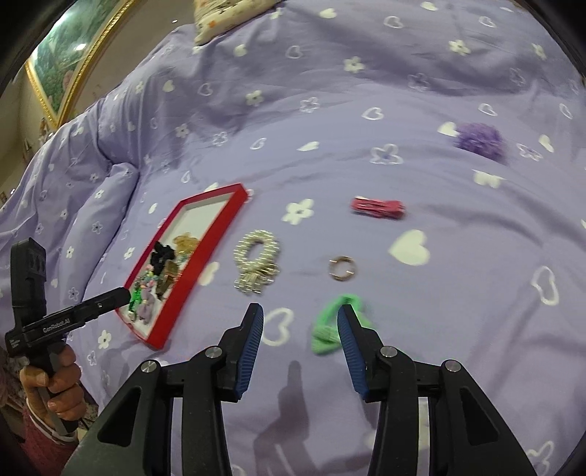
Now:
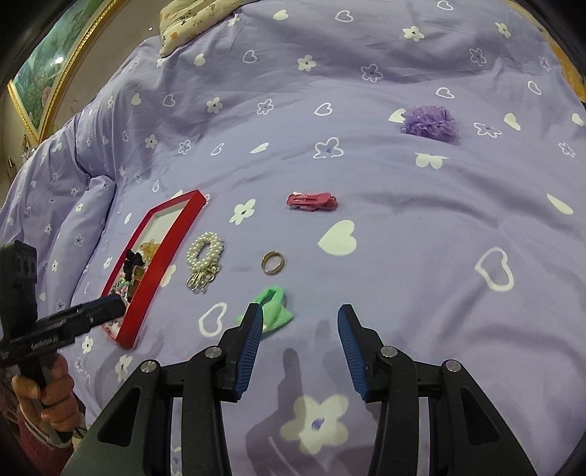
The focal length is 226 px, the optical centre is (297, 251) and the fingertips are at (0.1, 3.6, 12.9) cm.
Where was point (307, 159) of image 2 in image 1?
[364, 163]
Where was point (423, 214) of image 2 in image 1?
[486, 230]
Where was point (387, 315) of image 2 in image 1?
[462, 326]
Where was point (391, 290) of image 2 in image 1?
[464, 302]
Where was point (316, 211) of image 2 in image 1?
[383, 218]
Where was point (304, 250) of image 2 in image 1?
[376, 257]
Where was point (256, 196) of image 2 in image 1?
[312, 197]
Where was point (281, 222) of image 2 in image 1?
[345, 226]
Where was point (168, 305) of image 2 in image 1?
[212, 306]
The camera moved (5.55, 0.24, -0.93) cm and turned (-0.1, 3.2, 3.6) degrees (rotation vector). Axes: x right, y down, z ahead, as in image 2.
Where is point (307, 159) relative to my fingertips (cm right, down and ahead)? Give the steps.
In image 1: (364, 163)
Lens distortion: too large to triangulate
Depth by eye ≈ 29.9 cm
Right of the camera ≈ 1.3 cm
Down from the camera ≈ -13.0 cm
Offset = (right, down, depth) − fingertips = (1.3, -13.0, 29.9) − (0.1, 3.6, 12.9) = (1.2, -16.6, 17.0) cm
Between the fingers? no
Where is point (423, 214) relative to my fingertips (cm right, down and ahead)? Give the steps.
In image 1: (486, 230)
Lens distortion: too large to triangulate
Depth by eye ≈ 17.7 cm
Right of the camera ≈ 11.2 cm
Down from the camera ≈ -3.3 cm
Offset = (right, down, depth) − fingertips = (11.2, -3.3, 17.7) − (0.1, 3.6, 12.9) = (11.1, -6.9, 4.8) cm
Between the fingers? no
